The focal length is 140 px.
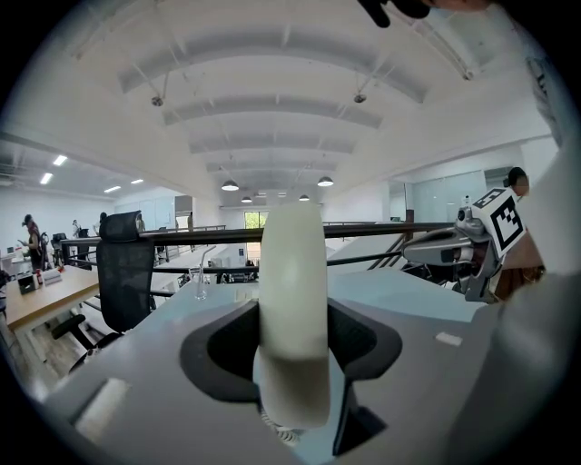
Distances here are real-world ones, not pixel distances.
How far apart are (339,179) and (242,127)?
14.003 ft

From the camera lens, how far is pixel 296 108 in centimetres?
259.5

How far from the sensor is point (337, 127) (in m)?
3.269

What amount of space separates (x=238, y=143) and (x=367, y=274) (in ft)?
16.154

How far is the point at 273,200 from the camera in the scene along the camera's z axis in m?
6.574

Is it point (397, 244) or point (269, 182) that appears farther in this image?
point (269, 182)

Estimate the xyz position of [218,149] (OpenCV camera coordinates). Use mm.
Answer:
(-2425, -2731, 3839)

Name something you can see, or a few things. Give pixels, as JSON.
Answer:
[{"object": "handset", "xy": [293, 299]}]

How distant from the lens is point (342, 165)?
16.949ft

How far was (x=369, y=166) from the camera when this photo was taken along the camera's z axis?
3.830m

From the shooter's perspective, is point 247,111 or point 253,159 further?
point 253,159

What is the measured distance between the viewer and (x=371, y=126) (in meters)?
2.939

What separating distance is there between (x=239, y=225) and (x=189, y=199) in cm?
280.6

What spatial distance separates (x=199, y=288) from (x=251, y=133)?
14.762 ft

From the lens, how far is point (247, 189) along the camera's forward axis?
661.3 centimetres

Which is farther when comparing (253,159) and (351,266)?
(253,159)

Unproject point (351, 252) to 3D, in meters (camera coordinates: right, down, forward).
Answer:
(1.138, 0.390, 2.438)

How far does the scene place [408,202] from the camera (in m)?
3.857
